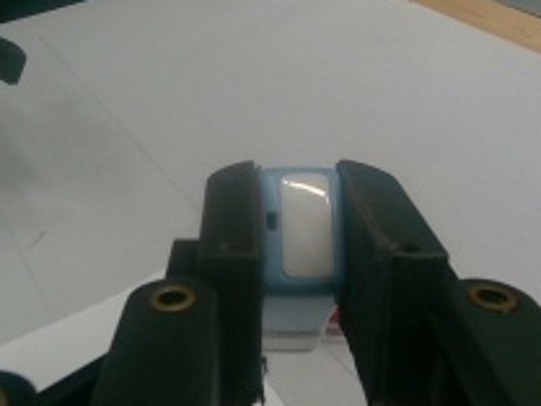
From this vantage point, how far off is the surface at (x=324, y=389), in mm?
233 millimetres.

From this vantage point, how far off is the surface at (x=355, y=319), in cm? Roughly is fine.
9 centimetres.

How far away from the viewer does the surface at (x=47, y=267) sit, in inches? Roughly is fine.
11 inches.

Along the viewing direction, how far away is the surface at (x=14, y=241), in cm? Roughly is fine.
30 centimetres.

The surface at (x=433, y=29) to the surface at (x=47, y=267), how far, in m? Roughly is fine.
0.36 metres.

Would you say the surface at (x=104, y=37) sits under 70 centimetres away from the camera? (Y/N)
Y.

